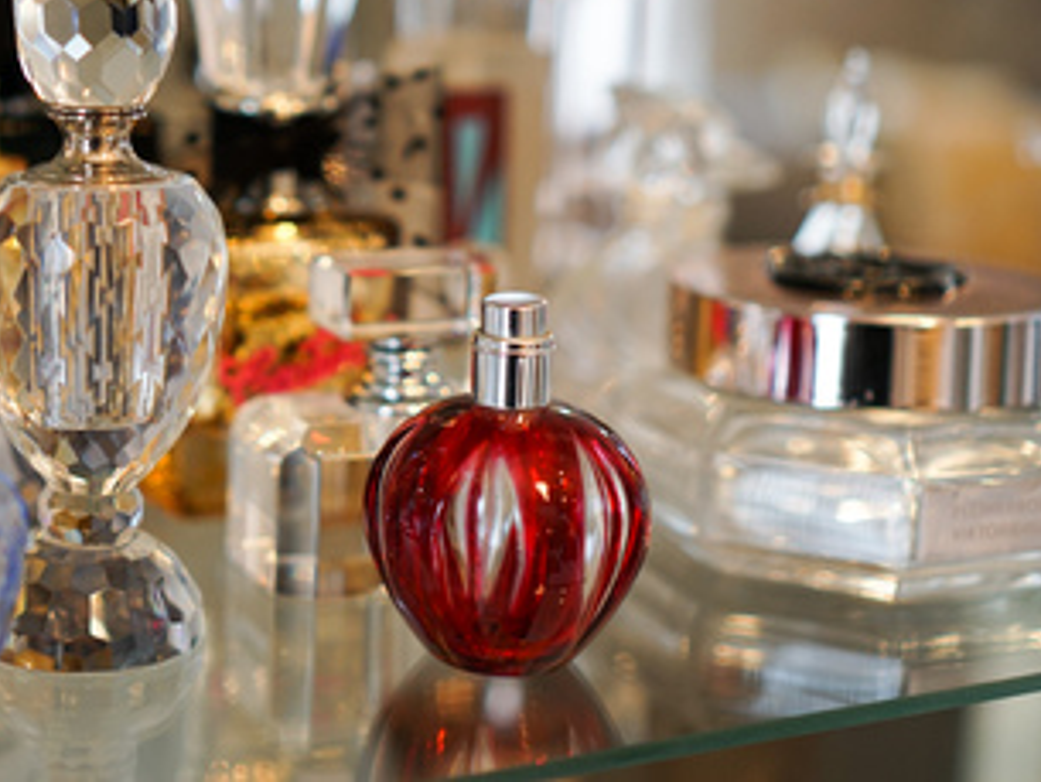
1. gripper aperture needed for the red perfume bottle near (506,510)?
2.2 inches
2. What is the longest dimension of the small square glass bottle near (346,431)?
3.3 inches
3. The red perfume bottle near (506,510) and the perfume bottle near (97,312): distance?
3.6 inches
